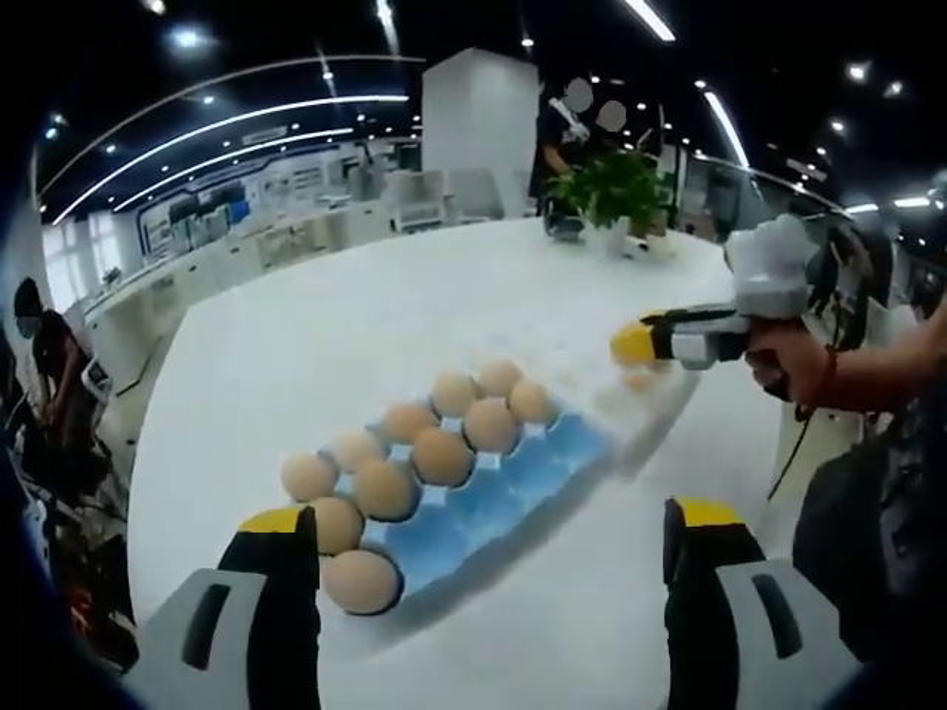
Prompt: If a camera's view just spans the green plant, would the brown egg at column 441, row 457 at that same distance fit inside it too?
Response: yes

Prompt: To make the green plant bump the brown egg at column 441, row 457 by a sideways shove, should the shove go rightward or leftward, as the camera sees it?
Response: leftward

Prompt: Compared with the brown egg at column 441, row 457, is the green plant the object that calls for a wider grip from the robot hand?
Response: yes

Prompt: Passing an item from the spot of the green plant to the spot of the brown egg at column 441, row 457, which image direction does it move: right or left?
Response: left

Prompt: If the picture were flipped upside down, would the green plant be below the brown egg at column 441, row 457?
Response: yes

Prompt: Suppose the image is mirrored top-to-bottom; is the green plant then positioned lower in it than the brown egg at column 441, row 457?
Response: yes

